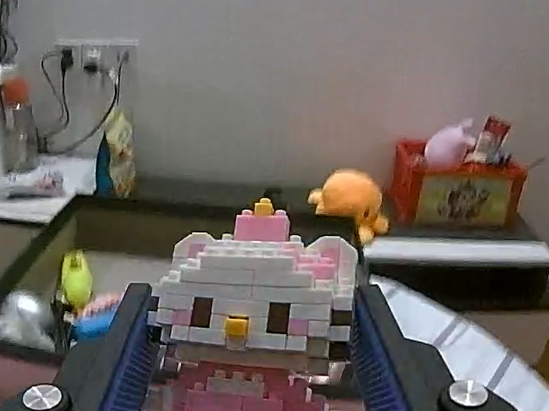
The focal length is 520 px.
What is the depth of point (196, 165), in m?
1.466
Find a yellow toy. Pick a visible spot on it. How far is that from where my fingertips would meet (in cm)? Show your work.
Where the fingertips would meet: at (254, 311), depth ≈ 12.9 cm
Yellow toy: at (347, 193), depth ≈ 116.2 cm
Forward = object depth - fingertip depth = 116.2 - 12.9 = 103.3 cm
Right of the fingertips ≈ 21.8 cm
Down from the fingertips ≈ 2.1 cm
Total distance = √(forward² + right² + down²) = √(103.3² + 21.8² + 2.1²) = 105.6 cm
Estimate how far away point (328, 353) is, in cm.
9.7
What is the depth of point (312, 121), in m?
1.400
